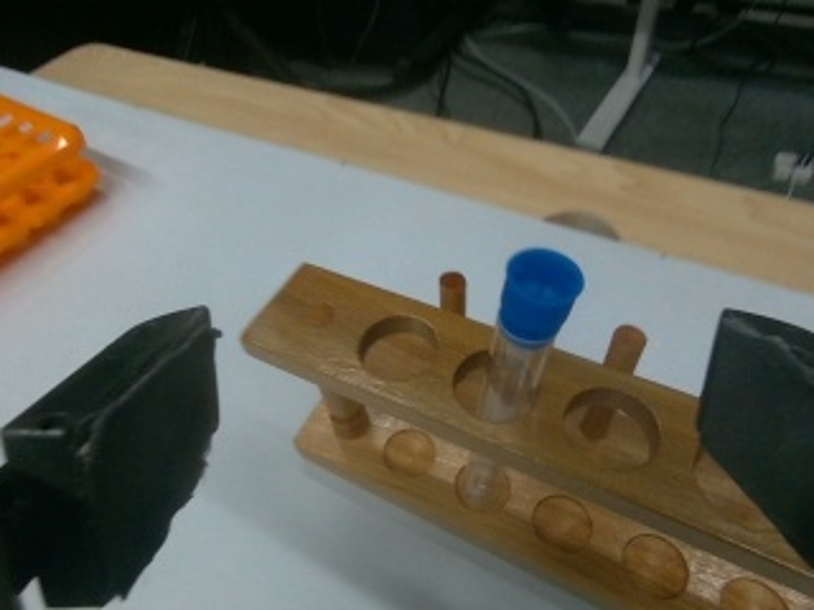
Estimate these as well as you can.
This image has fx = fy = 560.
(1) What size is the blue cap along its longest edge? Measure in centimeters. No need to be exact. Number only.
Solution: 2
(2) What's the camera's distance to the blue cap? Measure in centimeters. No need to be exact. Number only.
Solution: 12
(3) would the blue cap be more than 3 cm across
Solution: No.
